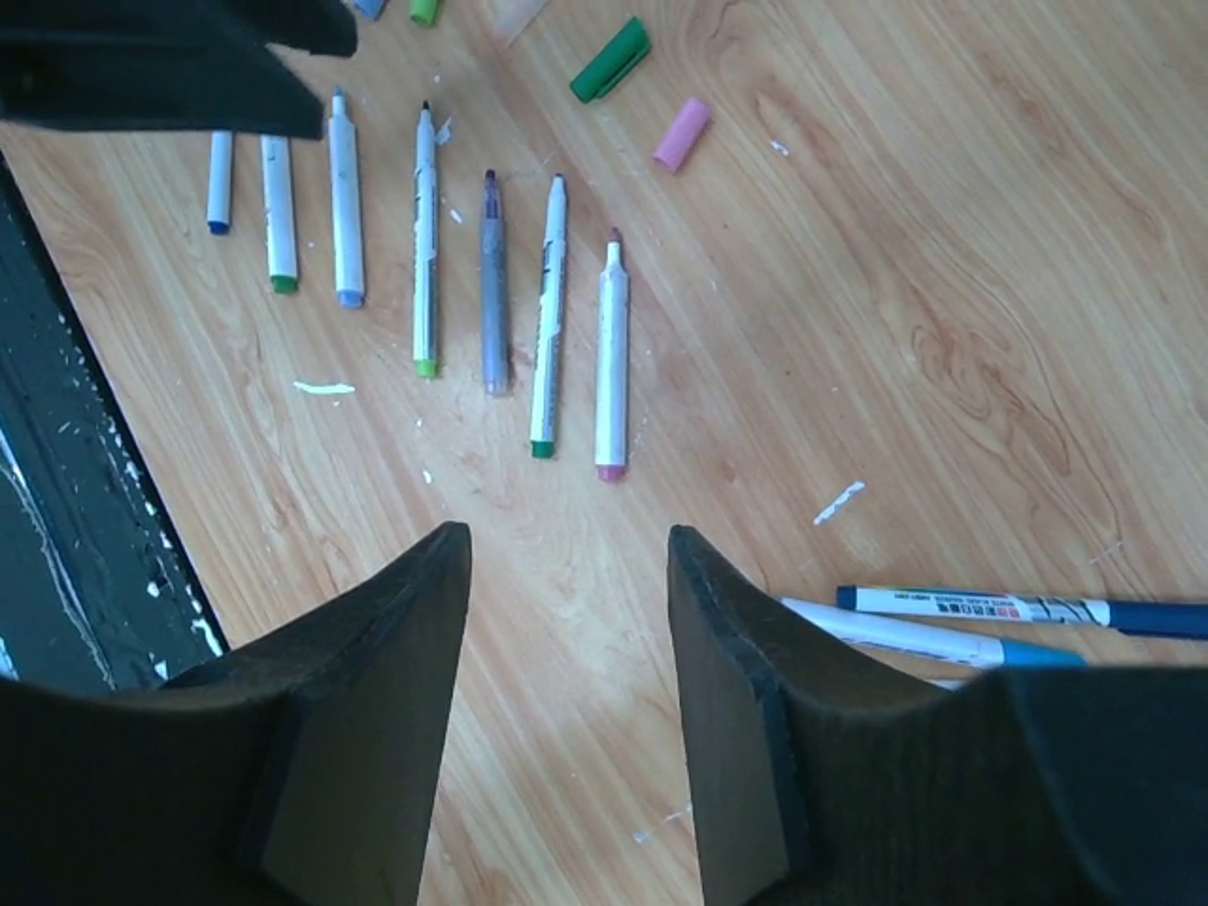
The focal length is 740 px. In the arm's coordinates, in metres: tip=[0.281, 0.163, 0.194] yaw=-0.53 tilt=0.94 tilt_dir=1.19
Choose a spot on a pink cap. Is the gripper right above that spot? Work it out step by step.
Pink cap: pixel (689, 123)
Where the gripper would land: (661, 517)
Error right in the picture ~ 0.014 m
Error up in the picture ~ 0.174 m
Picture right, in the arm's axes = (cos(yaw), sin(yaw)) = (cos(-0.53), sin(-0.53)) = (0.863, -0.506)
Picture up, in the arm's axes = (-sin(yaw), cos(yaw)) = (0.506, 0.863)
Move = error right * picture right + error up * picture up = 0.014 * (0.863, -0.506) + 0.174 * (0.506, 0.863) = (0.100, 0.143) m
Goal = tip + move = (0.281, 0.163) + (0.100, 0.143) = (0.381, 0.306) m
Distance to move = sqrt(0.100**2 + 0.143**2) = 0.174 m
Lined up (within 0.02 m)? 0.174 >= 0.02, so no
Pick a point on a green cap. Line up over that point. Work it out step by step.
Green cap: pixel (627, 48)
Where the gripper would land: (661, 517)
Error right in the picture ~ -0.014 m
Error up in the picture ~ 0.210 m
Picture right, in the arm's axes = (cos(yaw), sin(yaw)) = (cos(-0.53), sin(-0.53)) = (0.863, -0.506)
Picture up, in the arm's axes = (-sin(yaw), cos(yaw)) = (0.506, 0.863)
Move = error right * picture right + error up * picture up = -0.014 * (0.863, -0.506) + 0.210 * (0.506, 0.863) = (0.094, 0.188) m
Goal = tip + move = (0.281, 0.163) + (0.094, 0.188) = (0.375, 0.351) m
Distance to move = sqrt(0.094**2 + 0.188**2) = 0.210 m
Lined up to begin with (within 0.02 m)? 0.210 >= 0.02, so no
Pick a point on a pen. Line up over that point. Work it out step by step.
Pen: pixel (542, 429)
Where the gripper would land: (661, 517)
Error right in the picture ~ -0.052 m
Error up in the picture ~ 0.039 m
Picture right, in the arm's axes = (cos(yaw), sin(yaw)) = (cos(-0.53), sin(-0.53)) = (0.863, -0.506)
Picture up, in the arm's axes = (-sin(yaw), cos(yaw)) = (0.506, 0.863)
Move = error right * picture right + error up * picture up = -0.052 * (0.863, -0.506) + 0.039 * (0.506, 0.863) = (-0.025, 0.060) m
Goal = tip + move = (0.281, 0.163) + (-0.025, 0.060) = (0.256, 0.223) m
Distance to move = sqrt((-0.025)**2 + 0.060**2) = 0.065 m
Lined up to begin with (within 0.02 m)? 0.065 >= 0.02, so no
